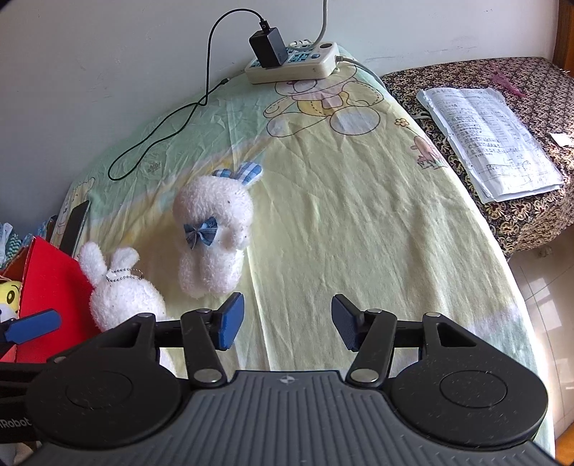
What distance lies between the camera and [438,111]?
420 millimetres

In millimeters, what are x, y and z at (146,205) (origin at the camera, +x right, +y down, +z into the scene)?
(-215, -41, 363)

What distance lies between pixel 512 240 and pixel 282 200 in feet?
1.134

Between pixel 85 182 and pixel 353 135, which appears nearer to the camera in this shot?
pixel 353 135

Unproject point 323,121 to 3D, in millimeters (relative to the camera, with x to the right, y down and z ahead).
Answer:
(45, -146, 328)

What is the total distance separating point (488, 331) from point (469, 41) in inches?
29.31

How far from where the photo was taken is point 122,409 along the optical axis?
38 mm

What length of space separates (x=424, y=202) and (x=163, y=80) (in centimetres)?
54.5

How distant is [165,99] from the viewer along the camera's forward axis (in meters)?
0.496

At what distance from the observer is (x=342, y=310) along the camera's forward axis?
0.370 feet

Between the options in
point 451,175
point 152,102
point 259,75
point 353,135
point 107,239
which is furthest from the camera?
point 152,102

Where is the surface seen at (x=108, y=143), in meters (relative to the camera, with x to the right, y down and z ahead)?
(-0.453, -0.224, 0.532)

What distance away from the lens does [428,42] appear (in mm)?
470

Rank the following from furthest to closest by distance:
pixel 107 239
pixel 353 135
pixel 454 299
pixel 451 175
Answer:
pixel 107 239
pixel 353 135
pixel 451 175
pixel 454 299

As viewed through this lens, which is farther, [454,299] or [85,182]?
[85,182]

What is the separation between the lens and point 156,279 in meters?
0.284

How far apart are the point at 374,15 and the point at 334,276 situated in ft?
1.851

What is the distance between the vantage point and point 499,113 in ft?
1.248

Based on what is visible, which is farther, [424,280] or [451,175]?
[451,175]

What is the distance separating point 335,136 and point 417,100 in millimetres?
313

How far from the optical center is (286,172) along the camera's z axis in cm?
30.2

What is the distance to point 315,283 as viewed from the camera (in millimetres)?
227

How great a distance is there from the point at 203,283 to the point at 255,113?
285 mm
